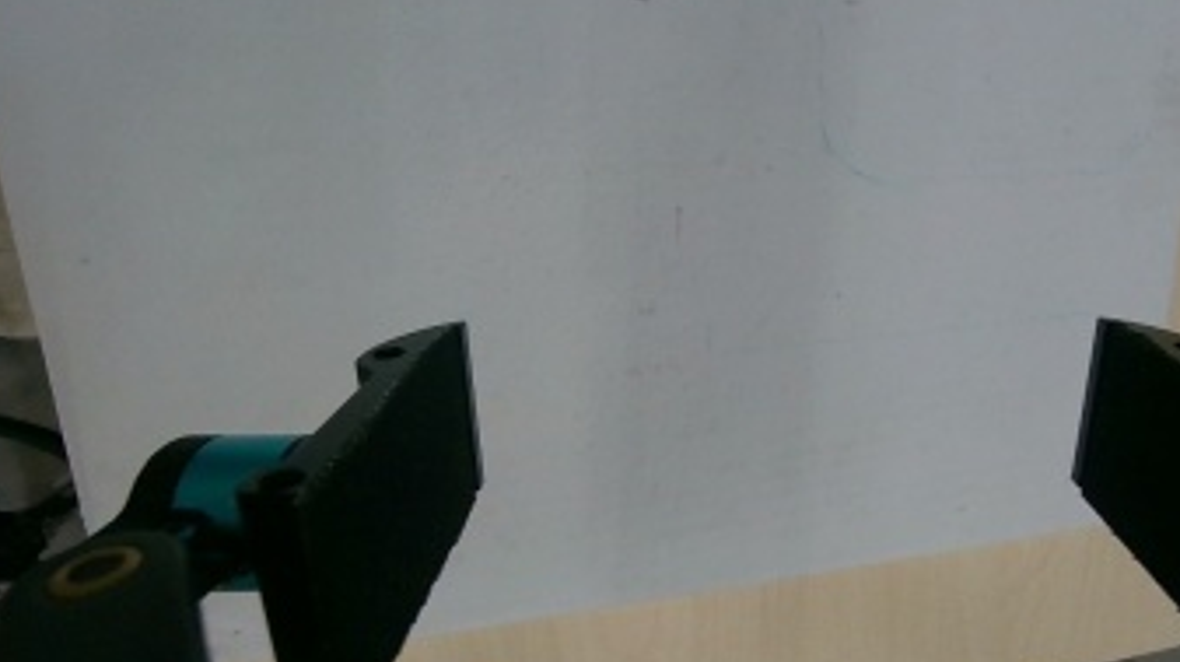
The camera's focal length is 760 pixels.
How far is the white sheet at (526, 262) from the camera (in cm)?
32.9
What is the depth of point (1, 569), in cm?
77.7
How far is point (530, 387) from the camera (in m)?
0.320
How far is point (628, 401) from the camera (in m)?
0.333
